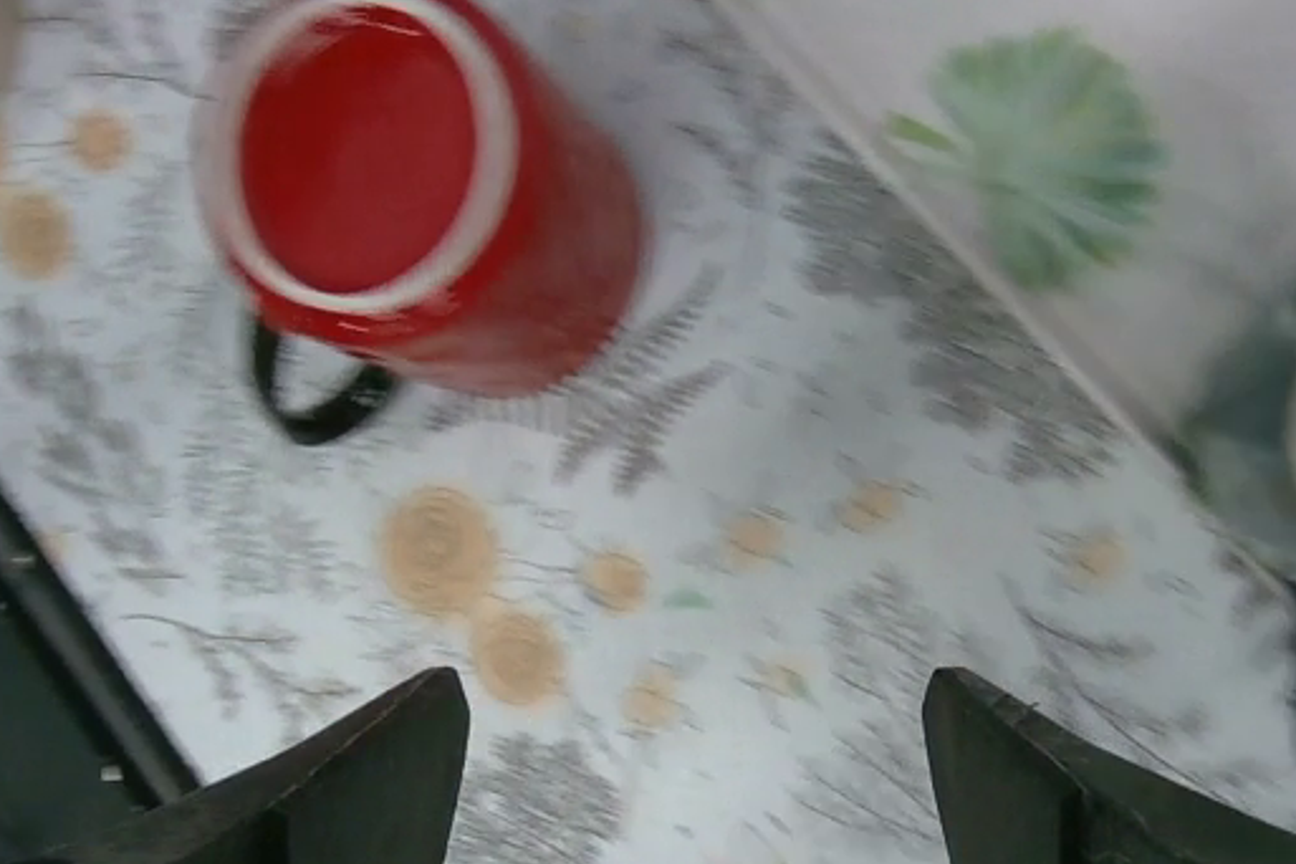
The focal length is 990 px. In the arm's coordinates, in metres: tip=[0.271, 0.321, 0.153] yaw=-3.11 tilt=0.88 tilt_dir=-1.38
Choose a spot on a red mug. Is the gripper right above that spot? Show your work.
Red mug: at (418, 205)
Spot straight below the gripper: (784, 633)
Offset right in the picture ≈ -0.068 m
Offset up in the picture ≈ 0.096 m
Picture right, in the arm's axes = (cos(yaw), sin(yaw)) = (cos(-3.11), sin(-3.11)) = (-1.000, -0.032)
Picture up, in the arm's axes = (-sin(yaw), cos(yaw)) = (0.032, -1.000)
Move = offset right * picture right + offset up * picture up = -0.068 * (-1.000, -0.032) + 0.096 * (0.032, -1.000) = (0.071, -0.094) m
New position = tip + move = (0.271, 0.321) + (0.071, -0.094) = (0.342, 0.227) m
Distance to move = sqrt(0.071^2 + (-0.094)^2) = 0.118 m
Lined up (within 0.02 m)? 0.118 >= 0.02, so no
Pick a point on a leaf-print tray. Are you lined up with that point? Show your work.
Leaf-print tray: at (1140, 140)
Spot straight below the gripper: (784, 633)
Offset right in the picture ≈ 0.094 m
Offset up in the picture ≈ 0.129 m
Picture right, in the arm's axes = (cos(yaw), sin(yaw)) = (cos(-3.11), sin(-3.11)) = (-1.000, -0.032)
Picture up, in the arm's axes = (-sin(yaw), cos(yaw)) = (0.032, -1.000)
Move = offset right * picture right + offset up * picture up = 0.094 * (-1.000, -0.032) + 0.129 * (0.032, -1.000) = (-0.090, -0.132) m
New position = tip + move = (0.271, 0.321) + (-0.090, -0.132) = (0.181, 0.189) m
Distance to move = sqrt((-0.090)^2 + (-0.132)^2) = 0.160 m
Lined up (within 0.02 m)? 0.160 >= 0.02, so no
